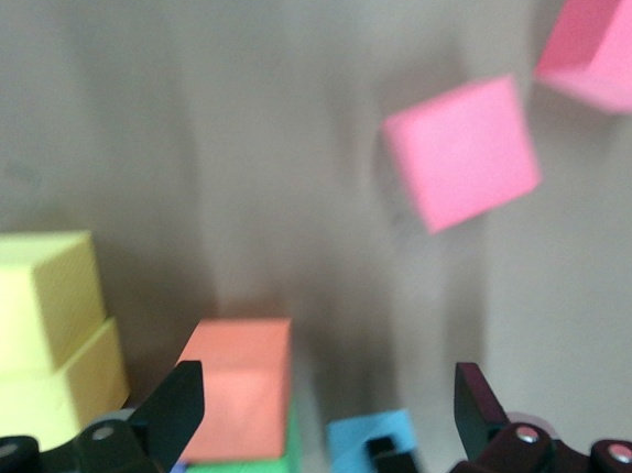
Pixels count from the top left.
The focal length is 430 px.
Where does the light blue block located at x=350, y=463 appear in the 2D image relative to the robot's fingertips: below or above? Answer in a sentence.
In the 2D image, the light blue block located at x=350, y=463 is below the robot's fingertips.
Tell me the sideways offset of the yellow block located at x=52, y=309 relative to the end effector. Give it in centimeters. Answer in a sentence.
To be in line with the yellow block located at x=52, y=309, the fingertips should slide 15.6 centimeters left.
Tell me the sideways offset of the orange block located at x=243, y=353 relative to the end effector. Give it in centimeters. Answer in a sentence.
To be in line with the orange block located at x=243, y=353, the fingertips should slide 5.3 centimeters left.
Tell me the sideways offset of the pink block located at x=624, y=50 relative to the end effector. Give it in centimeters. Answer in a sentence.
To be in line with the pink block located at x=624, y=50, the fingertips should slide 14.2 centimeters right.
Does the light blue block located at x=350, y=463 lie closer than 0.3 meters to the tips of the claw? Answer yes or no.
yes
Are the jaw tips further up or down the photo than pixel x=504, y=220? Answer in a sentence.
In the photo, the jaw tips appear further down.
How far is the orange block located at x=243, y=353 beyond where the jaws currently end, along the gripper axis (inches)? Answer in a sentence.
The approach depth from the fingertips to the orange block located at x=243, y=353 is about 2.9 inches.
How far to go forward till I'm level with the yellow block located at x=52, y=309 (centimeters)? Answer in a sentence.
The yellow block located at x=52, y=309 lies ahead of the gripper tips, along the gripper axis, by 6.8 centimeters.
